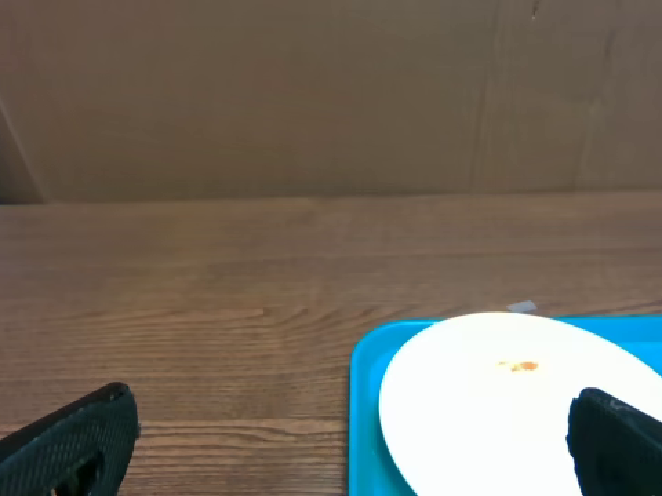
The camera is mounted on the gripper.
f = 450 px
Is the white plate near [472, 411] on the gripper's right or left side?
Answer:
Right, I think.
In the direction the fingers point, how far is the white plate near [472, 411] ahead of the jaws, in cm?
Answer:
Looks like 14.8 cm.
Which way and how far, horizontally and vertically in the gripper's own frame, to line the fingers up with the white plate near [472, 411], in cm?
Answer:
Move the gripper 7.9 cm right and 15.5 cm down.
